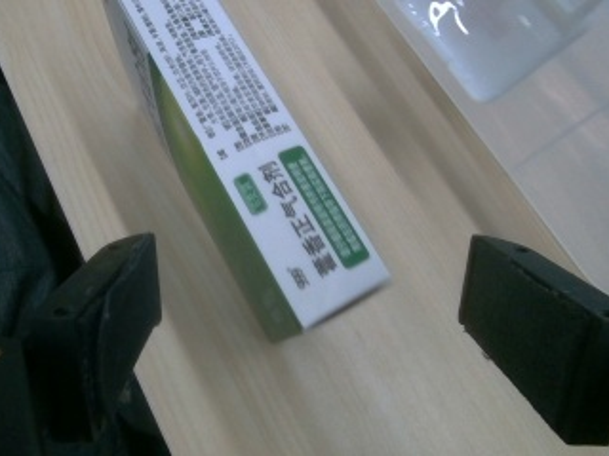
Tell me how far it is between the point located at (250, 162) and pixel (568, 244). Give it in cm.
20
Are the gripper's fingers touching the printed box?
No, there is a gap between the box and each finger.
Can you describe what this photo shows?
A white and green box printed with Chinese text lies on a pale wood-grain surface, between two black gripper fingers. Part of a clear or whitish plastic object is in the upper right corner. Something dark, which looks like fabric, is along the left edge.
